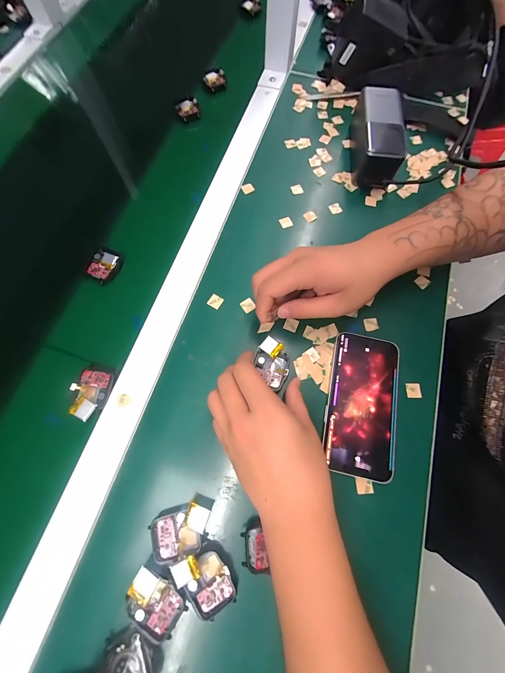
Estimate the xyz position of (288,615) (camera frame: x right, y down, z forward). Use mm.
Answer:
(26, 200, 187)

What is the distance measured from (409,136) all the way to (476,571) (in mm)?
538

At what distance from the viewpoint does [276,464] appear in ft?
0.645

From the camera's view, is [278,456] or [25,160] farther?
[25,160]

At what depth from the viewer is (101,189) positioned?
0.937 metres

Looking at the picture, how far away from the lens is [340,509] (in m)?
0.247

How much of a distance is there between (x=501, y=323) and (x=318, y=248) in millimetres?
174

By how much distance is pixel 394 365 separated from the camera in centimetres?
28.7

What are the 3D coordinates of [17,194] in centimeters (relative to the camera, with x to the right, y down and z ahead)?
(-81.5, -49.1, 90.4)

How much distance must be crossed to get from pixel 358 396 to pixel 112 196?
1.089 meters

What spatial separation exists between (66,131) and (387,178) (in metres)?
1.056

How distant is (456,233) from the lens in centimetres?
25.8

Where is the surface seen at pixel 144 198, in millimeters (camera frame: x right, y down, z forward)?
(-360, -459, 869)

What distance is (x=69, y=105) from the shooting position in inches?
32.84

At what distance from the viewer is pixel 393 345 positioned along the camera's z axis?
0.294 metres

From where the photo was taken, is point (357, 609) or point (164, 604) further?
point (164, 604)

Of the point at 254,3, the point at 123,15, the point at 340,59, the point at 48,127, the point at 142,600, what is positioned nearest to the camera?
the point at 142,600

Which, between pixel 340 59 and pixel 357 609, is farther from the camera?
pixel 340 59

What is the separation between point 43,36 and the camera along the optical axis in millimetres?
493

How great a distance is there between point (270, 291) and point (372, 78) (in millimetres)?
444

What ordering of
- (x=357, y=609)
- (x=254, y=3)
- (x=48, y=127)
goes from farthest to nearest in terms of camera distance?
(x=48, y=127), (x=254, y=3), (x=357, y=609)

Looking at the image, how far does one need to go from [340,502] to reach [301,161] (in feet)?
1.451

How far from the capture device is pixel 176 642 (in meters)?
0.217
